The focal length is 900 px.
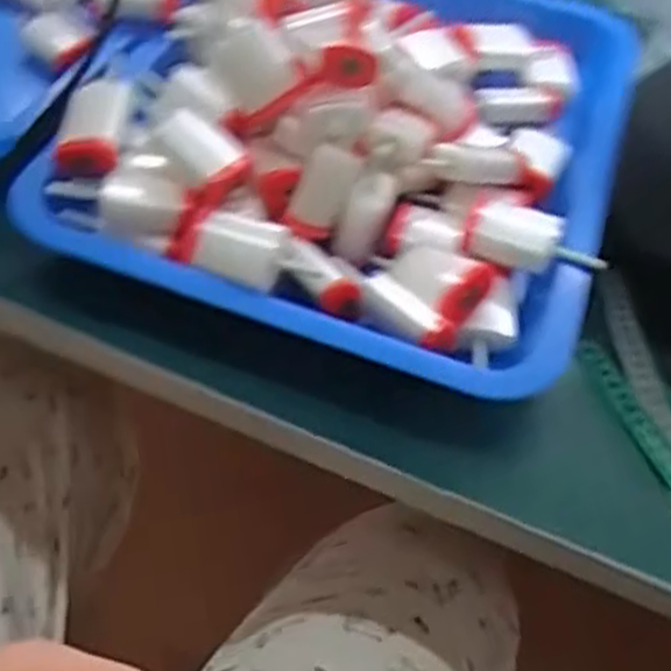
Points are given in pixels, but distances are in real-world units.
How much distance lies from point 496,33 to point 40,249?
0.308 m

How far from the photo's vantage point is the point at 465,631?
0.447 metres

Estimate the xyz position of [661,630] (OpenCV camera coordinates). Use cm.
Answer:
(32.7, 29.7, 92.8)

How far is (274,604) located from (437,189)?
0.238m

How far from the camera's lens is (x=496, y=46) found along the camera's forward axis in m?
0.541

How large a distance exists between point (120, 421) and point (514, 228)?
1.010 ft

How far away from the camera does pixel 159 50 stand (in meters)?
0.501

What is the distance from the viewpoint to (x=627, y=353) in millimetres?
434

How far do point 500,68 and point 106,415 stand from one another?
338 mm

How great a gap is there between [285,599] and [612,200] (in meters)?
0.267

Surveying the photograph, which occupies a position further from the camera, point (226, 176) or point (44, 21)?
point (44, 21)

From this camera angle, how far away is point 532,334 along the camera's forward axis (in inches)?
16.06

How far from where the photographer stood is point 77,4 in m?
0.551

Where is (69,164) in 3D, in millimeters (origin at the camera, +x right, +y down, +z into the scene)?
(-127, -81, 421)

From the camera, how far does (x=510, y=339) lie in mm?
412

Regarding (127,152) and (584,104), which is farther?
(584,104)

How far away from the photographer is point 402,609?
444 millimetres

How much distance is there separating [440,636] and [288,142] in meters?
0.253

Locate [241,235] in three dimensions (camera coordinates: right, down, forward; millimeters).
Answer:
(-43, -46, 411)

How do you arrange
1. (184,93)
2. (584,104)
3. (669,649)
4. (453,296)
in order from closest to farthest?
(453,296)
(184,93)
(584,104)
(669,649)

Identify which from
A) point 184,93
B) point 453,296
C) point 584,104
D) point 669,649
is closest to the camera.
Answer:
point 453,296

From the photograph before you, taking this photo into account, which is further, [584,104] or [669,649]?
[669,649]

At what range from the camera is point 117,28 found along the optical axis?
0.506 meters
